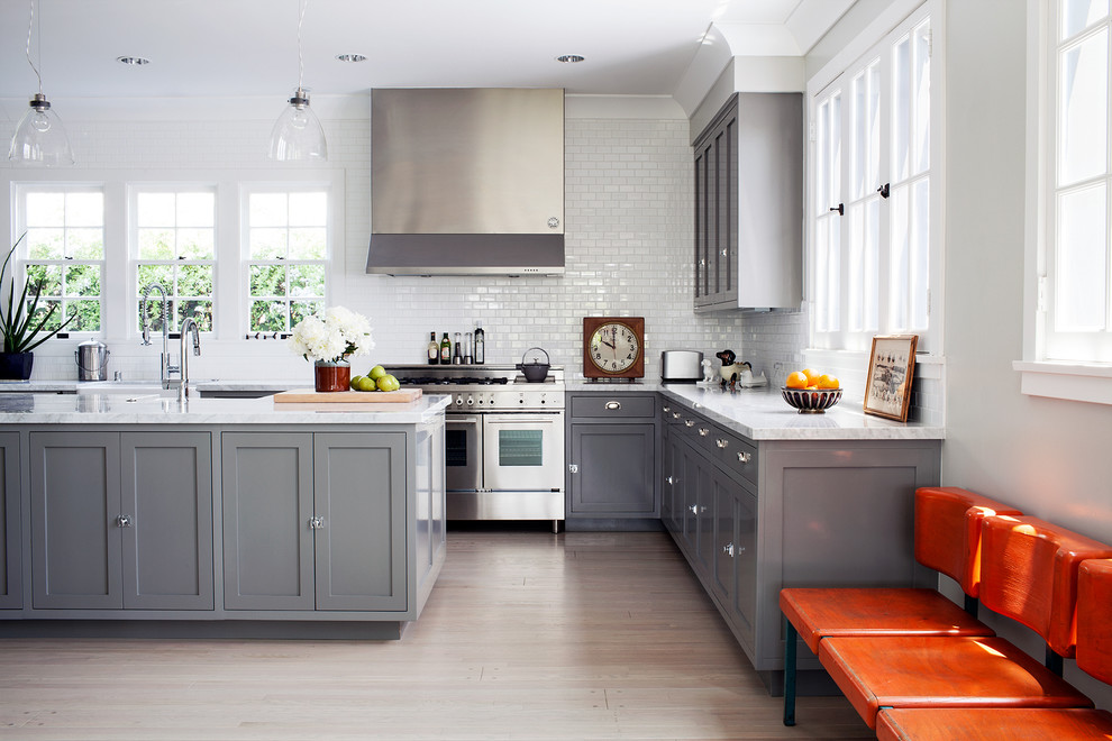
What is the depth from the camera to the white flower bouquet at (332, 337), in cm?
352.1
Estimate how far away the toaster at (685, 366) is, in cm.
567.2
